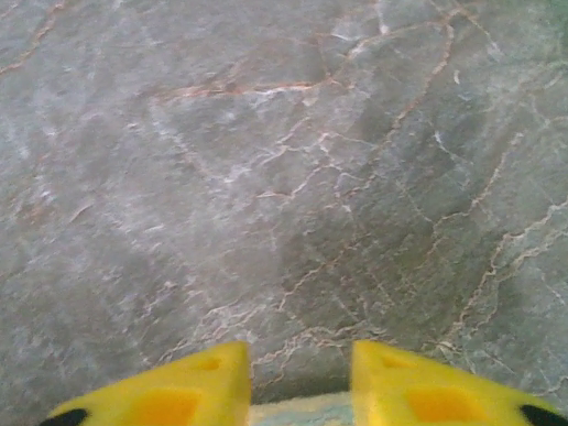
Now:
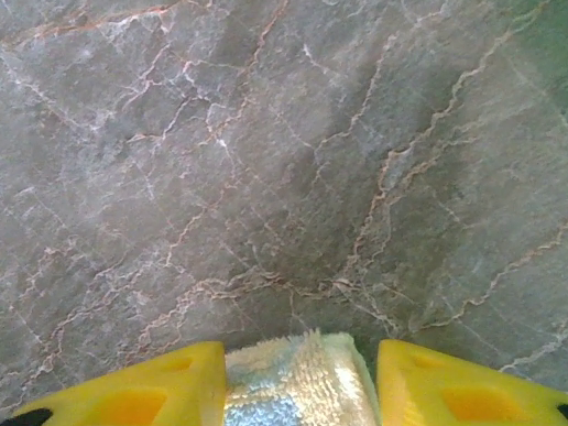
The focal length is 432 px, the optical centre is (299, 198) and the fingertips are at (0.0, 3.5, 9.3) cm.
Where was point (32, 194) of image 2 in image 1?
[160, 232]
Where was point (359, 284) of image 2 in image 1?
[461, 349]
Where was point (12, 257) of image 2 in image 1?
[133, 285]
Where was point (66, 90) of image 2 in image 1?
[206, 145]
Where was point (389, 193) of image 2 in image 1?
[499, 270]
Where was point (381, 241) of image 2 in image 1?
[487, 313]
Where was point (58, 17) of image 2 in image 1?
[209, 81]
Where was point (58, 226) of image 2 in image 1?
[181, 263]
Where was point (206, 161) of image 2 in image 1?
[330, 222]
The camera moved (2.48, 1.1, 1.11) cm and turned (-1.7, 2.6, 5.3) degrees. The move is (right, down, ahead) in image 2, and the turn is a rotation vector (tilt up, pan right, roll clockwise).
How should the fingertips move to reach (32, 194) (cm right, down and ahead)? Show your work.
Match in image 1: (160, 232)
Lens distortion: small
Corrected for the turn = (160, 232) rotated by (1.7, -2.6, -5.3) degrees = (142, 233)
Shift in x = 142 - 32 = 110 px
Pixels from centre = 142 - 299 = -157 px
Depth = (focal length × move right - pixels from centre × move ahead) / shift = (432 × 2.48 - (-157) × 1.11) / 110 = (1071.36 - (-174.27)) / 110 = 1245.63 / 110 = 11.3 cm
Right of the camera = (x - centre x) × depth / focal length = (32 - 299) × 11.3 / 432 = -7.0 cm
Down from the camera = (y - centre y) × depth / focal length = (194 - 198) × 11.3 / 432 = -0.1 cm
Offset = (right, down, depth) - fingertips = (-7.0, -0.1, 11.3) - (0.0, 3.5, 9.3) = (-7.0, -3.6, 2.0) cm
Between the fingers? no
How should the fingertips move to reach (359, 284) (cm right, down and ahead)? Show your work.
Match in image 1: (461, 349)
Lens distortion: small
Corrected for the turn = (461, 349) rotated by (1.7, -2.6, -5.3) degrees = (450, 318)
Shift in x = 450 - 359 = 91 px
Pixels from centre = 450 - 299 = 151 px
Depth = (focal length × move right - pixels from centre × move ahead) / shift = (432 × 2.48 - 151 × 1.11) / 91 = (1071.36 - 167.61) / 91 = 903.75 / 91 = 9.9 cm
Right of the camera = (x - centre x) × depth / focal length = (359 - 299) × 9.9 / 432 = 1.4 cm
Down from the camera = (y - centre y) × depth / focal length = (284 - 198) × 9.9 / 432 = 2.0 cm
Offset = (right, down, depth) - fingertips = (1.4, 2.0, 9.9) - (0.0, 3.5, 9.3) = (1.4, -1.5, 0.6) cm
Between the fingers? maybe
